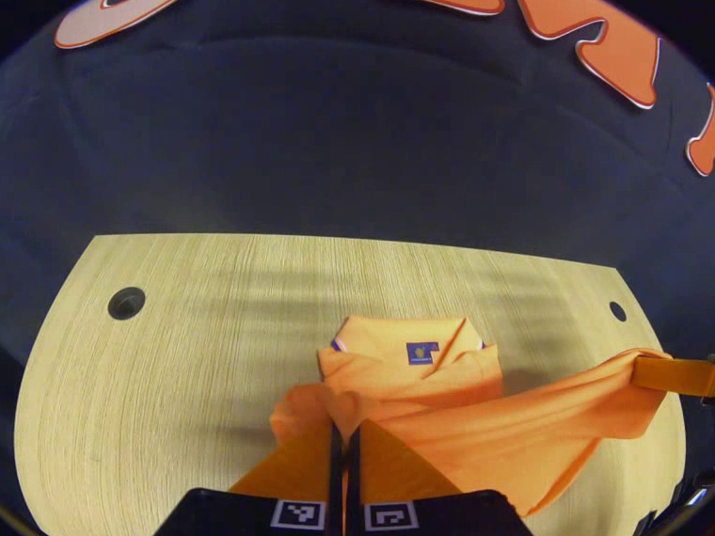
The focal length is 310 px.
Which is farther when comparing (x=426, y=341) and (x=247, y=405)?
(x=426, y=341)

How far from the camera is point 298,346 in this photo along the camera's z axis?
32.8 centimetres

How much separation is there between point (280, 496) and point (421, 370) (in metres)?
0.284

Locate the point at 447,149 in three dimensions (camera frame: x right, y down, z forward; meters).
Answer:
(0.107, -0.162, 0.324)

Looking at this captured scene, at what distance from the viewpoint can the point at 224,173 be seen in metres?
0.337

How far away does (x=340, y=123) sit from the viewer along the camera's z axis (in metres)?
0.295

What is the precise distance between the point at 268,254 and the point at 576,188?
485 mm

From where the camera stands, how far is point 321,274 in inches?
16.70

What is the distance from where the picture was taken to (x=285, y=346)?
12.81 inches

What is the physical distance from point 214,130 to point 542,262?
0.600 metres

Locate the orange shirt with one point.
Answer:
[421,402]

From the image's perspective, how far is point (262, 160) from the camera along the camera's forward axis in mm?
328

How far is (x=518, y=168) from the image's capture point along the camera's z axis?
338mm

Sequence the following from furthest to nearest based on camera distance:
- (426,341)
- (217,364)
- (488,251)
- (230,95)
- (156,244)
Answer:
(488,251) → (156,244) → (426,341) → (217,364) → (230,95)

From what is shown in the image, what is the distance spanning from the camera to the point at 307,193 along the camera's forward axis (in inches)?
14.99

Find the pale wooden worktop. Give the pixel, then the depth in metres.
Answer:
[166,373], 0.267 metres

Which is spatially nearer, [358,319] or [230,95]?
[230,95]

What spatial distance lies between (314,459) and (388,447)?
0.106 ft

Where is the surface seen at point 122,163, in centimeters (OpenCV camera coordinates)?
(-30.4, -16.9, 28.5)
